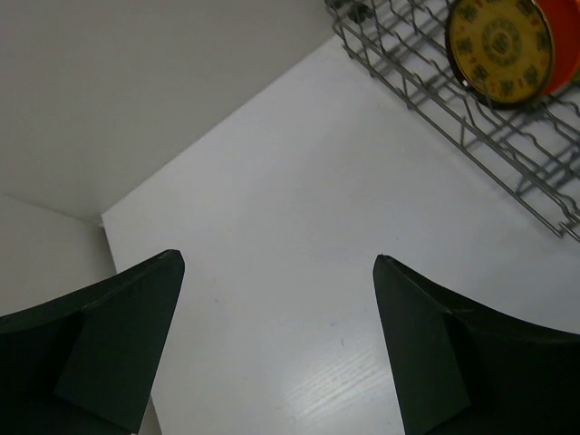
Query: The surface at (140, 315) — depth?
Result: 0.110 m
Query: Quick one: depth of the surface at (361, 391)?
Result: 0.415 m
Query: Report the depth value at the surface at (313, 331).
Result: 0.458 m
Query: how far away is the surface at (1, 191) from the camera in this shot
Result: 0.529 m
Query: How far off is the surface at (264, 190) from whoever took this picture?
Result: 0.554 m
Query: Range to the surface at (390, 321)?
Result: 0.125 m
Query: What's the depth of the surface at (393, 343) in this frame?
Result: 0.120 m
